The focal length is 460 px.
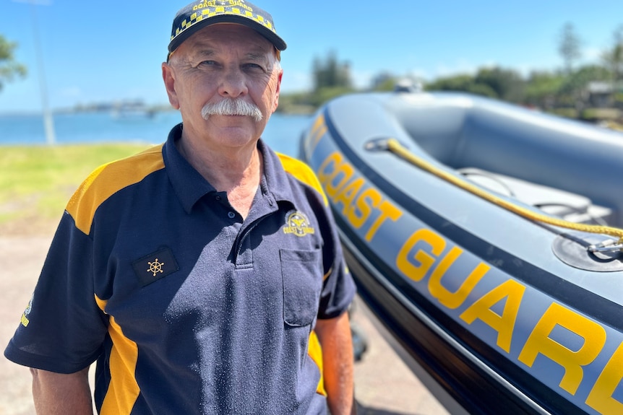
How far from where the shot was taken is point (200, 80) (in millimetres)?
980

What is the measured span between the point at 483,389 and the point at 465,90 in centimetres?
4405

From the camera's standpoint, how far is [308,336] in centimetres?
112

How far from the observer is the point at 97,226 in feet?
3.03

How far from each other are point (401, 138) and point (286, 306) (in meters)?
1.48

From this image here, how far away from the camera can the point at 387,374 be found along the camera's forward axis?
2340mm

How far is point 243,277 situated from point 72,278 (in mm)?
345

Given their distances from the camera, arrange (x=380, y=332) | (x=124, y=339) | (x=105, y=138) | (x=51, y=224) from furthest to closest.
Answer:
(x=105, y=138)
(x=51, y=224)
(x=380, y=332)
(x=124, y=339)

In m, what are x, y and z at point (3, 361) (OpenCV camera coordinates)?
(-1.53, 0.77, 2.26)

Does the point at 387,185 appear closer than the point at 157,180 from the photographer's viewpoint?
No

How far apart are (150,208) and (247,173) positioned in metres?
0.25

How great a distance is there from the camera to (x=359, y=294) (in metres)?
2.06

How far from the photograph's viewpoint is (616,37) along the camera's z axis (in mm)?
33531

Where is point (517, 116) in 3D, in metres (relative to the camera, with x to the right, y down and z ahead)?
(1.38, -0.61, 3.05)

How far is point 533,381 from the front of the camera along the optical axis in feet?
3.91

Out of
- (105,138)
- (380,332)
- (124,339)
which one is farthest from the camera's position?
(105,138)

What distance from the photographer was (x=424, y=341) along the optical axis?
1606mm

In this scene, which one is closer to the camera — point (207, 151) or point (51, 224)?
point (207, 151)

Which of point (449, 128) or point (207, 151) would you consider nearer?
point (207, 151)

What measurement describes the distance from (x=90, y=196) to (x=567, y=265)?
1.24m

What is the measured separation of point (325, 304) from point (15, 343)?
0.74 meters

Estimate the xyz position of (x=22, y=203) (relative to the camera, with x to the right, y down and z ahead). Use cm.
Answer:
(-343, -5, 540)

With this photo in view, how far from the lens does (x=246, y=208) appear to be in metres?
1.07
